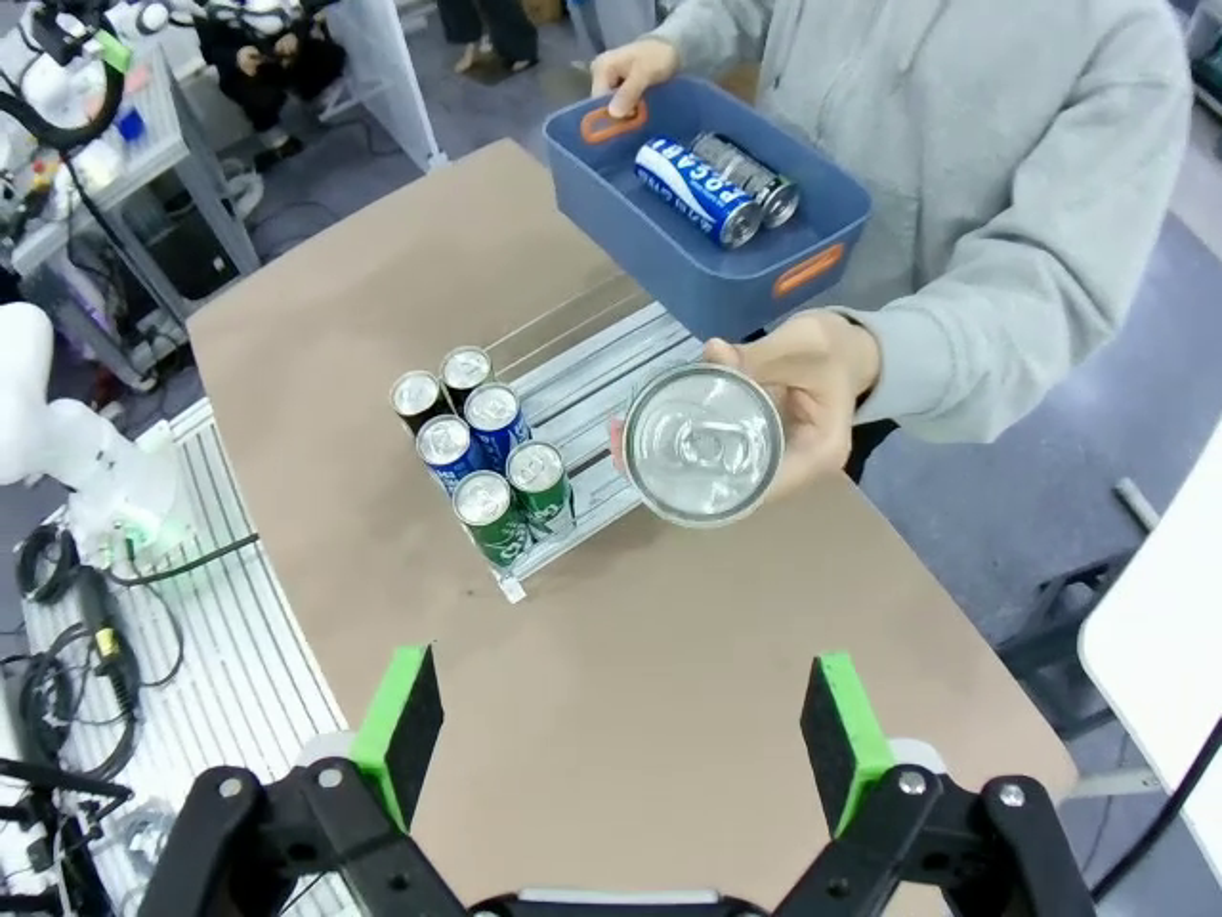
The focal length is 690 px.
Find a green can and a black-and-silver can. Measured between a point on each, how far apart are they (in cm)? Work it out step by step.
Green can: at (485, 507), depth ≈ 58.9 cm
Black-and-silver can: at (417, 400), depth ≈ 65.9 cm
Gap across the image ≈ 13.1 cm
Depth gap = 65.9 - 58.9 = 7.0 cm
Straight-line distance = sqrt(gap across the image^2 + depth gap^2) = sqrt(13.1^2 + 7.0^2) = 14.9 cm
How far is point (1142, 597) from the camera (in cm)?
64.9
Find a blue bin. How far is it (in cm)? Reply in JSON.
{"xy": [722, 295], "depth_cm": 51.5}
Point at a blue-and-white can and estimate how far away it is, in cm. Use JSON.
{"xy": [722, 211], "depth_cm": 57.5}
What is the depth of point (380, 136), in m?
2.37
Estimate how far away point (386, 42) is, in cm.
161.1
